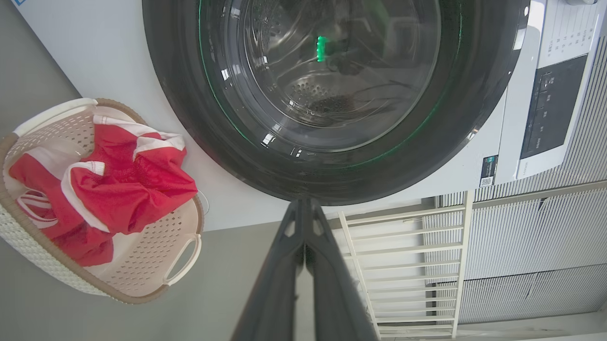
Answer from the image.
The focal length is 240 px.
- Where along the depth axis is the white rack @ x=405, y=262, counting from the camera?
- Approx. 68.1 in
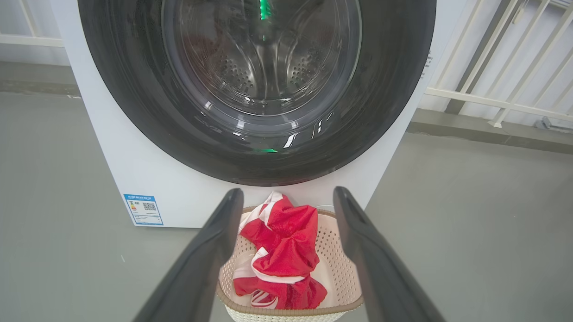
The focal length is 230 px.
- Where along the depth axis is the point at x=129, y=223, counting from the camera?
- Approx. 24.0 in
